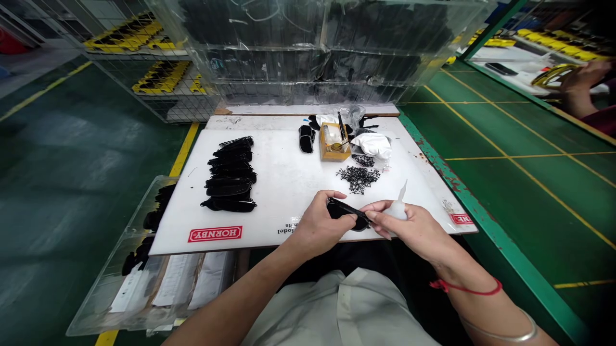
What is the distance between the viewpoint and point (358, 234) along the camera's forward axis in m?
0.274

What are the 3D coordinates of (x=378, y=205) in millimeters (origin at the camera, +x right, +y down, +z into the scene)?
(111, 65, 226)

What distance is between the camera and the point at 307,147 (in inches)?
15.14

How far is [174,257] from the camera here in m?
0.600

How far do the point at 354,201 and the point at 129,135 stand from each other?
212.9 cm

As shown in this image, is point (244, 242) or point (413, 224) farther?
point (244, 242)

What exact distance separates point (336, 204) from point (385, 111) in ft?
1.591

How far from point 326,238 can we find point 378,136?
321mm

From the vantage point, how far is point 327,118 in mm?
432

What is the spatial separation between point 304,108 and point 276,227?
478mm

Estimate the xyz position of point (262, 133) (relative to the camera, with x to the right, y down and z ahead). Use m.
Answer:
(-0.120, -0.146, 0.415)

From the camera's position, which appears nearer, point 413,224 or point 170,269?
point 413,224

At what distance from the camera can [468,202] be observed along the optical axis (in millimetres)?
348

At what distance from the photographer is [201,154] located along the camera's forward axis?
358mm

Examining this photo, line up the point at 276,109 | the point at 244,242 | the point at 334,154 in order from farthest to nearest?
the point at 276,109 > the point at 334,154 > the point at 244,242

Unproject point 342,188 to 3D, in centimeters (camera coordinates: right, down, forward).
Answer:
(8.2, 4.6, 32.7)

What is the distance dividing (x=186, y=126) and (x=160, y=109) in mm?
254

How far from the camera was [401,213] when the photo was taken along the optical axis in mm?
201

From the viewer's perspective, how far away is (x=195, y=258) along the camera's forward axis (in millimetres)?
597

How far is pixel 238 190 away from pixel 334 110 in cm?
40.7

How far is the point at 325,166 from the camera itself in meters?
0.362

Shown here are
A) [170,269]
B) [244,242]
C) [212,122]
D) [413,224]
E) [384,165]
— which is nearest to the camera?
[413,224]
